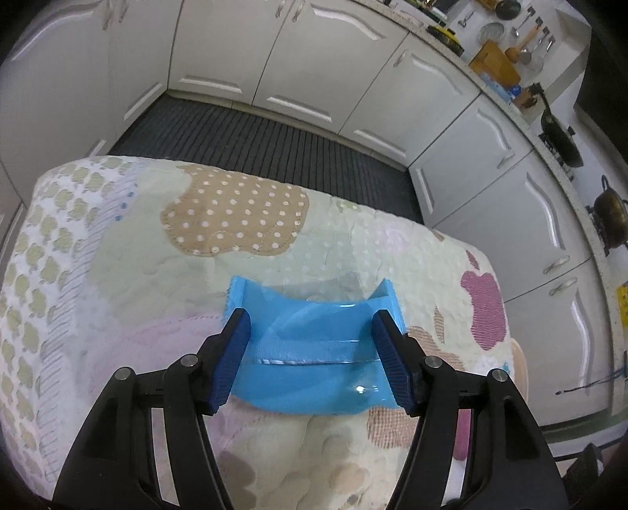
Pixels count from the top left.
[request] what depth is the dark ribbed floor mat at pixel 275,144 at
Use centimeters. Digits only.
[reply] 96.6
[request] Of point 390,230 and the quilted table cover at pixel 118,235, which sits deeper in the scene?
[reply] point 390,230
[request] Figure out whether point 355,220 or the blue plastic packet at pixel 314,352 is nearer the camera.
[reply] blue plastic packet at pixel 314,352
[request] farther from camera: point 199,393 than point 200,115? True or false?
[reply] False.
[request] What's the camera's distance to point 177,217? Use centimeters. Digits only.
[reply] 15.0
